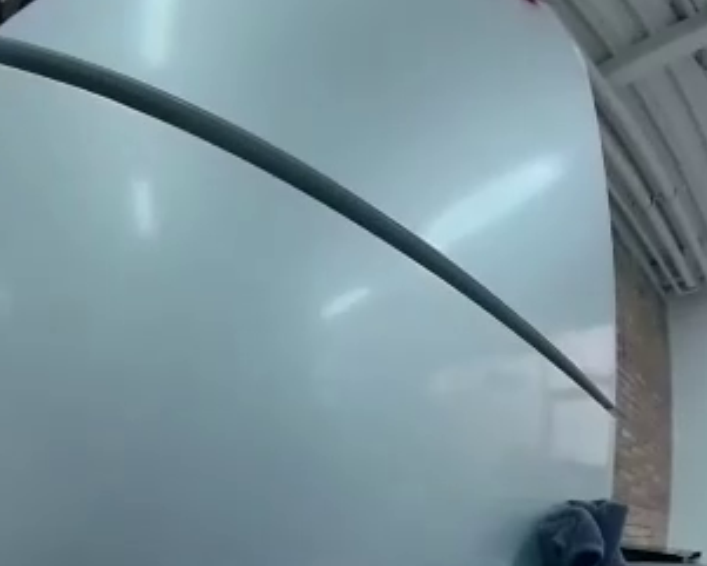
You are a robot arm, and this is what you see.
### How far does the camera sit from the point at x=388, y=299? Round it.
16 cm

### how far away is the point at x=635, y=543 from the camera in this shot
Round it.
117 cm

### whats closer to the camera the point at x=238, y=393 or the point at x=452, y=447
the point at x=238, y=393

